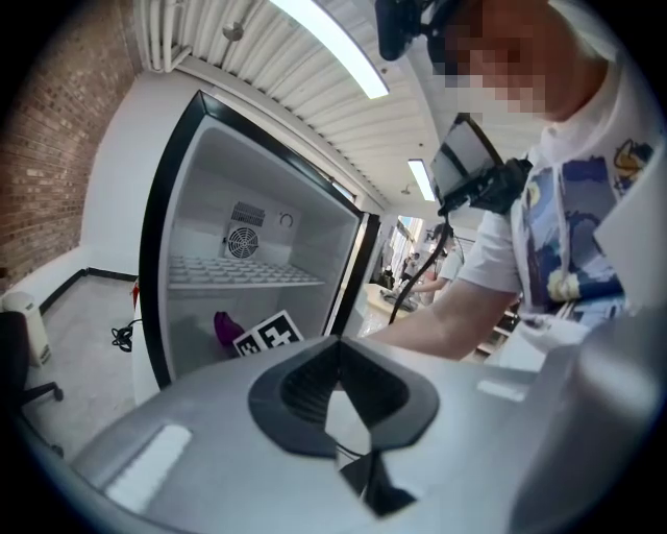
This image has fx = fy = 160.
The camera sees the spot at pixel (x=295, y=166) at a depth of 19 cm.
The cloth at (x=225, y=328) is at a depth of 28 cm.
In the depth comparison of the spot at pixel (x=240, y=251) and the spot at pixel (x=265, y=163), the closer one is the spot at pixel (x=265, y=163).
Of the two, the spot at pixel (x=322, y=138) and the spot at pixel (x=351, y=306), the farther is the spot at pixel (x=322, y=138).
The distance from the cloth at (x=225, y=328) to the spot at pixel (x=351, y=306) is 30 cm.
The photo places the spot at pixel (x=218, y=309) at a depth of 36 cm.
